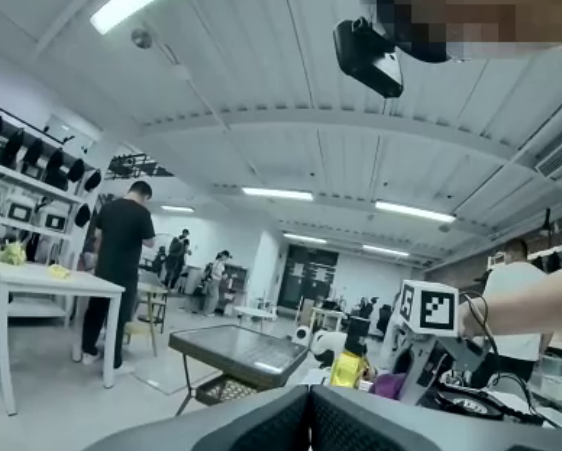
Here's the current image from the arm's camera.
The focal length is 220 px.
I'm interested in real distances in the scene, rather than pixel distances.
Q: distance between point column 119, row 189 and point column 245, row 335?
My estimate is 717 centimeters.

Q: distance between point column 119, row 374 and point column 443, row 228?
My estimate is 475 centimeters.

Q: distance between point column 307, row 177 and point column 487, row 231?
My estimate is 358 centimeters.

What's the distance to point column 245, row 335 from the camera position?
130 centimeters.

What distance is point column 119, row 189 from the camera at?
628 centimeters.

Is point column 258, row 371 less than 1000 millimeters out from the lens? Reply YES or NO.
YES

